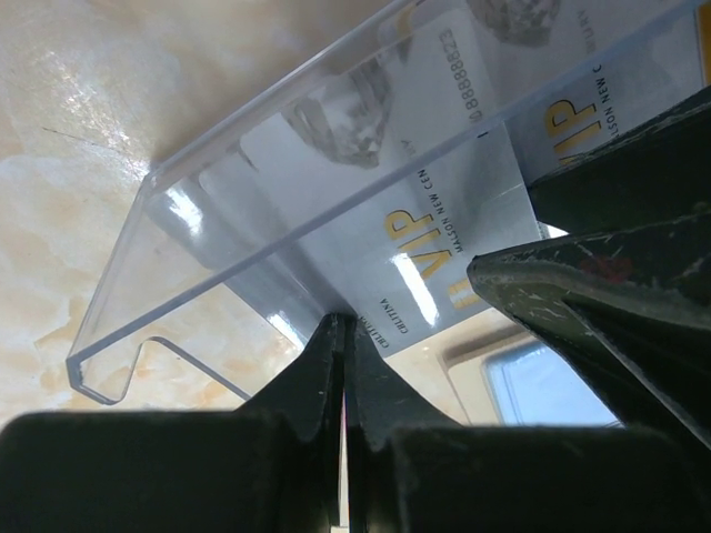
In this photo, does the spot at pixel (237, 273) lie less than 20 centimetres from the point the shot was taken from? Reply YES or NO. YES
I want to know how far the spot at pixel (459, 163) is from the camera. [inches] 4.6 inches
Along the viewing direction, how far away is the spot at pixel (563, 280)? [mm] 80 millimetres
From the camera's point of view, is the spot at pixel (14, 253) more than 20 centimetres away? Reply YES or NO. NO
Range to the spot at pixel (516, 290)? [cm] 10.1 centimetres
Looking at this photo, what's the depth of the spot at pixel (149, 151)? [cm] 12.0 centimetres
